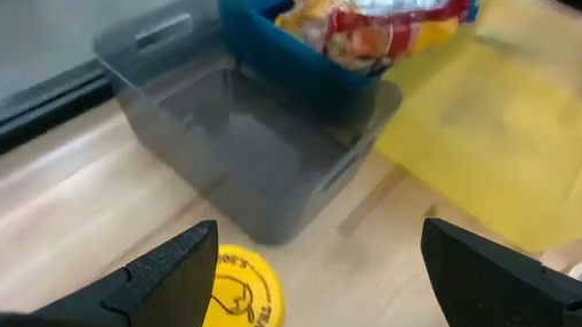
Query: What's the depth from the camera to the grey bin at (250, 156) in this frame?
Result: Its depth is about 313 millimetres.
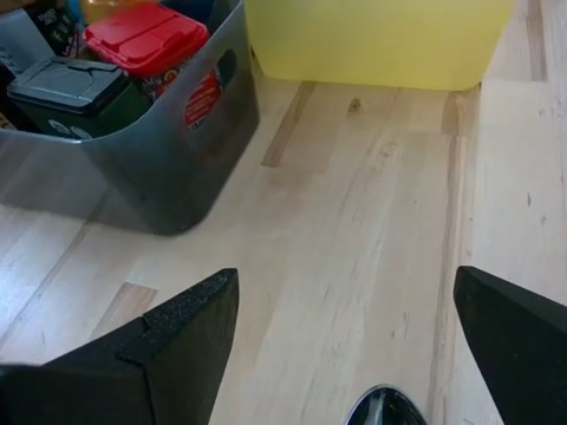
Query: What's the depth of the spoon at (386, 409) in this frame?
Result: Its depth is about 131 millimetres.
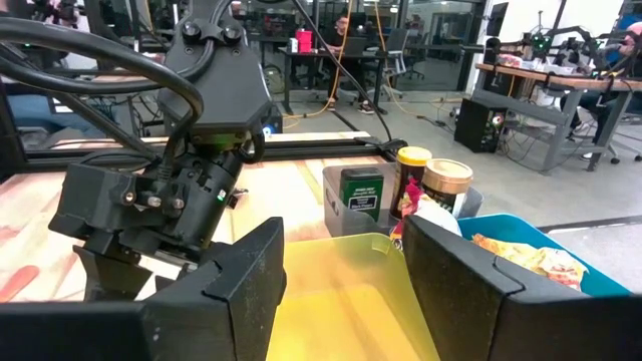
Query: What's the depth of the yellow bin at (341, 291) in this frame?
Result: Its depth is about 374 millimetres.
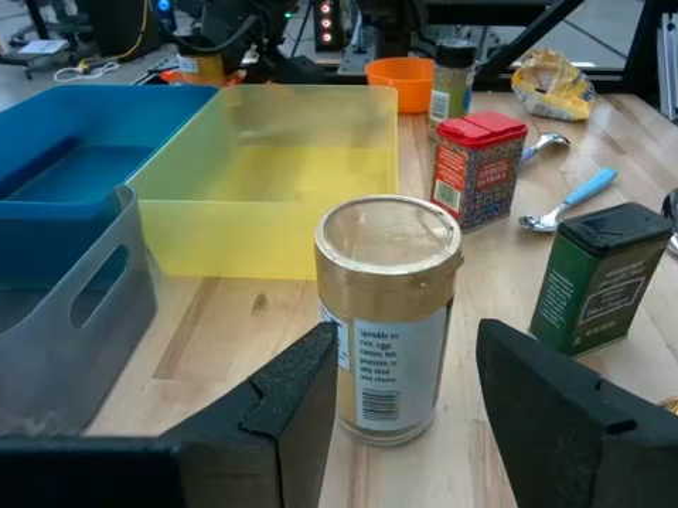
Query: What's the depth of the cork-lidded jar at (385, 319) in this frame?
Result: Its depth is about 173 millimetres.
